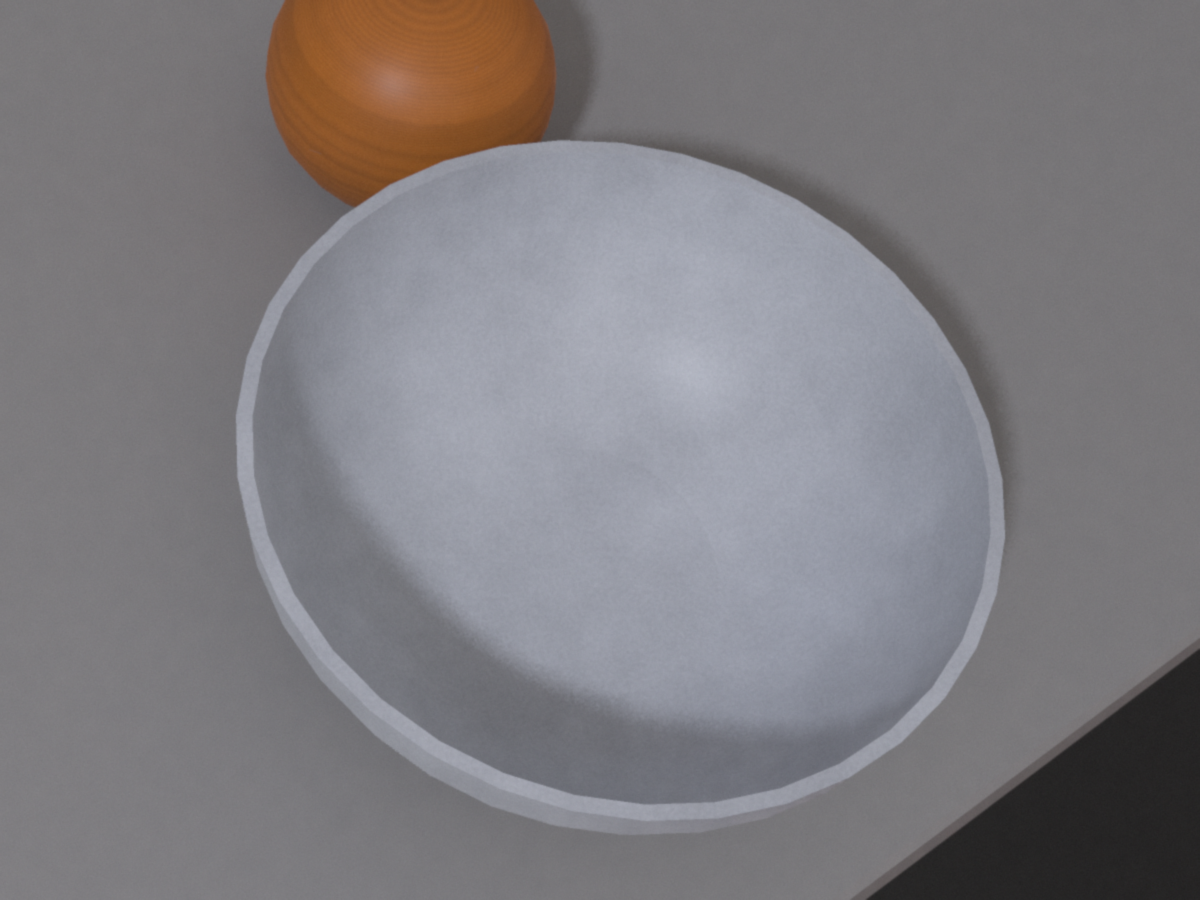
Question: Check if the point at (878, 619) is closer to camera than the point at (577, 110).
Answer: yep

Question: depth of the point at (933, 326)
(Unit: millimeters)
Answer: about 423 millimetres

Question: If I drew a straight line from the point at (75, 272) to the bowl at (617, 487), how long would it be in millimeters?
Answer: about 130 millimetres

